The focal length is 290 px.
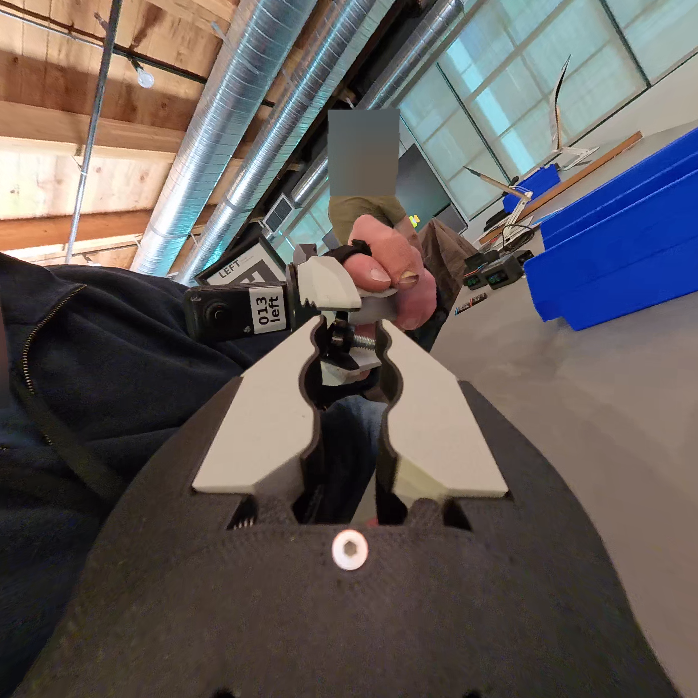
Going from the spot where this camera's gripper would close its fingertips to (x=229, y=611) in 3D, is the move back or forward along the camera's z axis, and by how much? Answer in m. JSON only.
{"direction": "back", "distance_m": 0.110}

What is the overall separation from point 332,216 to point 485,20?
14.614ft

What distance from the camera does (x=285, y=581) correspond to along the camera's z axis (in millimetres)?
46

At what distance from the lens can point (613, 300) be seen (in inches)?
11.72

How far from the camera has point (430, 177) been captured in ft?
10.926

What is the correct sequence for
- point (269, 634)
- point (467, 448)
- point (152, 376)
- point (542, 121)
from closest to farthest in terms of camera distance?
point (269, 634) < point (467, 448) < point (152, 376) < point (542, 121)

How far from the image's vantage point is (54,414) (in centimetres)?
22.6

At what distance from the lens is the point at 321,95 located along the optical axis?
9.774 feet

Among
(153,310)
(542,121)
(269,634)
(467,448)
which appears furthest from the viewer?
(542,121)

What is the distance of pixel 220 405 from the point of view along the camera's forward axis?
8.3cm

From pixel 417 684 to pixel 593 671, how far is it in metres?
0.023

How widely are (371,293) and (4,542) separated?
27.3 cm

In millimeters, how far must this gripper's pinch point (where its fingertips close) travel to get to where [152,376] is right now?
249

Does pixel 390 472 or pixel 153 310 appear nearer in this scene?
pixel 390 472

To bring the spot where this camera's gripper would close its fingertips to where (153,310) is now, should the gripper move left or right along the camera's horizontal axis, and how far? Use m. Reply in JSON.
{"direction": "left", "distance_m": 0.229}

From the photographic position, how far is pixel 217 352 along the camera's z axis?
36.7 centimetres

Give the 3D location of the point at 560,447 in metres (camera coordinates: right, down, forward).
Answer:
(0.158, 0.074, 0.219)

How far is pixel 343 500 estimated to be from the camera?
13.75 inches

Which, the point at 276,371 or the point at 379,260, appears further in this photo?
the point at 379,260

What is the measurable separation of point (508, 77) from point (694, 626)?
552.2 cm

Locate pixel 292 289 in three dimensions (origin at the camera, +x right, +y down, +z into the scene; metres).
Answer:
(-0.043, -0.046, 0.223)

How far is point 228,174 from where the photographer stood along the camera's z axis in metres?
4.031

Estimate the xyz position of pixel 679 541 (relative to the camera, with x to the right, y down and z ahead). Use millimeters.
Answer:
(154, 90, 136)

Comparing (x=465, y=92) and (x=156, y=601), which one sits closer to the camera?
(x=156, y=601)

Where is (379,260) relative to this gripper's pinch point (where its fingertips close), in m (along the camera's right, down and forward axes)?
(0.018, -0.039, 0.027)

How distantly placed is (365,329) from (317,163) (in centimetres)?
516.4

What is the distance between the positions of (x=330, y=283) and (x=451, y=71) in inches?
219.15
